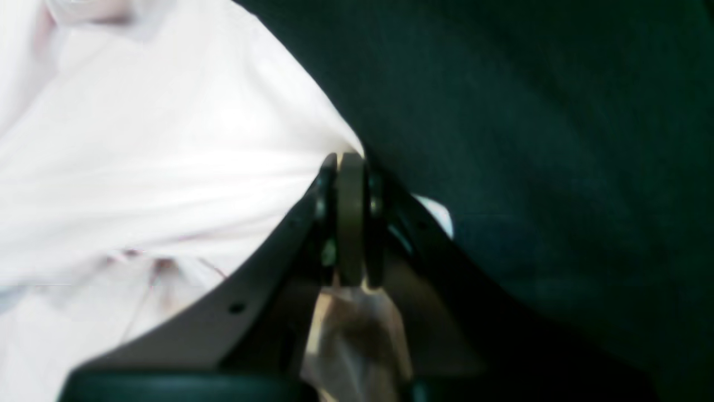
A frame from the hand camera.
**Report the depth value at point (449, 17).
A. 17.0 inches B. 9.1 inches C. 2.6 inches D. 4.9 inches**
D

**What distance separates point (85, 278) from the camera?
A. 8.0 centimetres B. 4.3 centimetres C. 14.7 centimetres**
C

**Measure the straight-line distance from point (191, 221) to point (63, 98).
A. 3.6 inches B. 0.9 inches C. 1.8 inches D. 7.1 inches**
A

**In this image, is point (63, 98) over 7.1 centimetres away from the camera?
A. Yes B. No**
A

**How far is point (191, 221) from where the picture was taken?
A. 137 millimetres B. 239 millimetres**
A

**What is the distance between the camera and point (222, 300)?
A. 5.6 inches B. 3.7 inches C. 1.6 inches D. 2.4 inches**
D

